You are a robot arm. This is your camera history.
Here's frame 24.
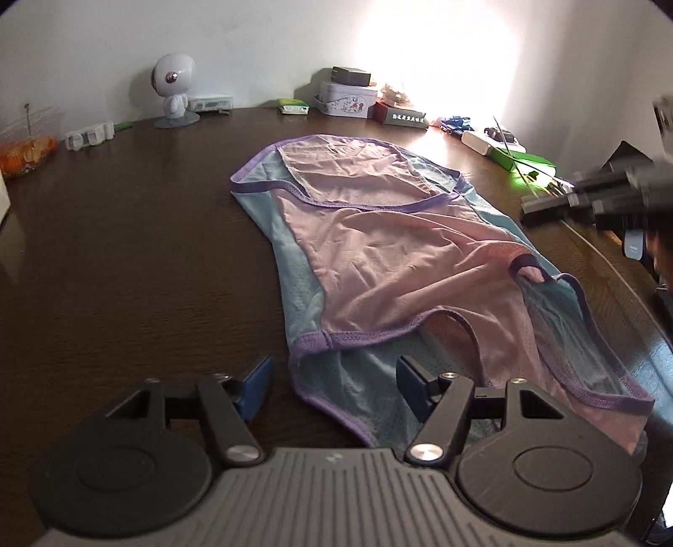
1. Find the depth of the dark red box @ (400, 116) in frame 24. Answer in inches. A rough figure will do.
21 inches
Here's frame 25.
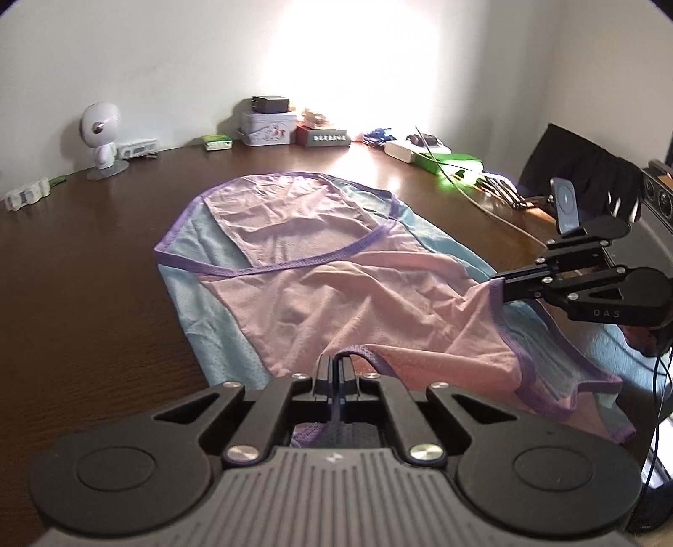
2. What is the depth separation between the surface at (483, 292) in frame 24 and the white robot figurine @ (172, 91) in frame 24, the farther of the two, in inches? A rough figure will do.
7 inches
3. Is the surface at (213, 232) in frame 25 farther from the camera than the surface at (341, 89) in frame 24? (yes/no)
no
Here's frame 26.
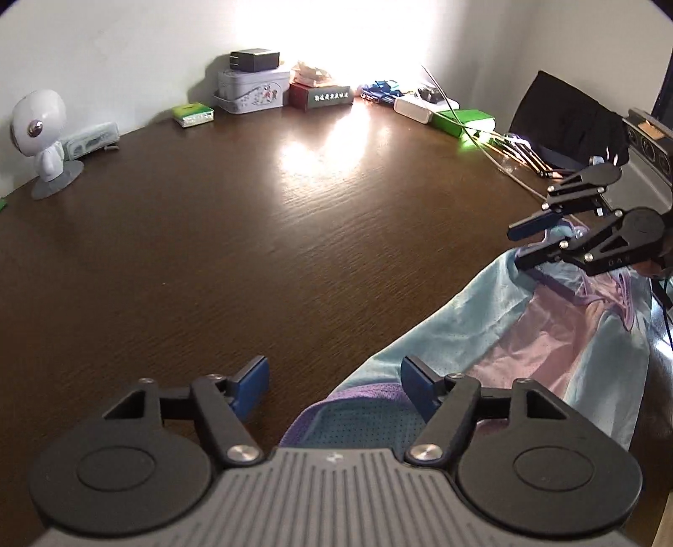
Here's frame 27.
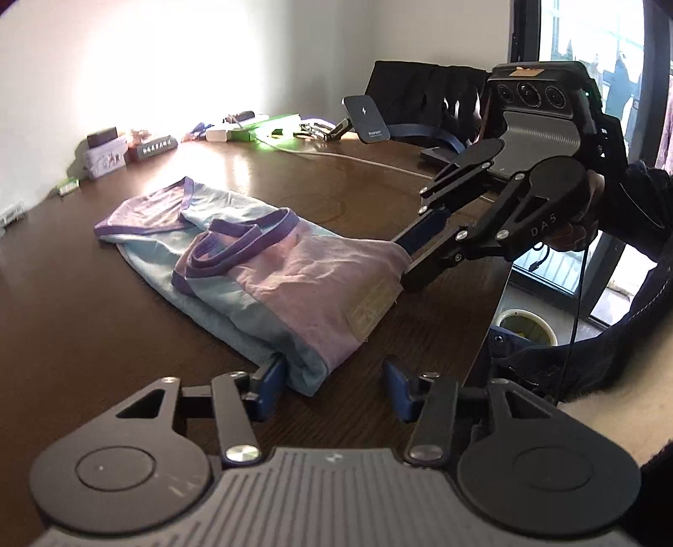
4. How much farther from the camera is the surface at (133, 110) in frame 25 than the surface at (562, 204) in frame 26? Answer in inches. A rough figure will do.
8 inches
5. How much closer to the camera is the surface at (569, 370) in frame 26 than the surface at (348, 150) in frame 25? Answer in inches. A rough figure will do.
16 inches
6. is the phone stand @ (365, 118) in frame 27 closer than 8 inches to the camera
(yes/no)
no
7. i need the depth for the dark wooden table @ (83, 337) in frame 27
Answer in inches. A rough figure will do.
7 inches
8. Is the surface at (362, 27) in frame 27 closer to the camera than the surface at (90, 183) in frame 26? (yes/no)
no
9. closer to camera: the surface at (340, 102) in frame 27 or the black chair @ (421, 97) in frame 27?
the black chair @ (421, 97) in frame 27
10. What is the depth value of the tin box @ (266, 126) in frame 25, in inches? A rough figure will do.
21 inches
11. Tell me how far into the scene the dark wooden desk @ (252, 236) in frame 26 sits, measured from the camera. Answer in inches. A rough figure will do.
10 inches
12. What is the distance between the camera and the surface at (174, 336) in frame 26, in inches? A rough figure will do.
7 inches
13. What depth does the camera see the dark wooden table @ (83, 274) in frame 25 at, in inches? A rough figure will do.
9 inches
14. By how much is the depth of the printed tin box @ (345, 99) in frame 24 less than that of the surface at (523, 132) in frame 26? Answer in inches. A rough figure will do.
9 inches
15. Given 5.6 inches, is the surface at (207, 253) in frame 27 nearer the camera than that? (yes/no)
no
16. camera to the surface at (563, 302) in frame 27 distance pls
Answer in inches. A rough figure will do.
46 inches
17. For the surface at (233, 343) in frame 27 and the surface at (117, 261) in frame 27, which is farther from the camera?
the surface at (117, 261) in frame 27
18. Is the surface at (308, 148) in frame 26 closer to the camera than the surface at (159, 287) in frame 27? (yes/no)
no
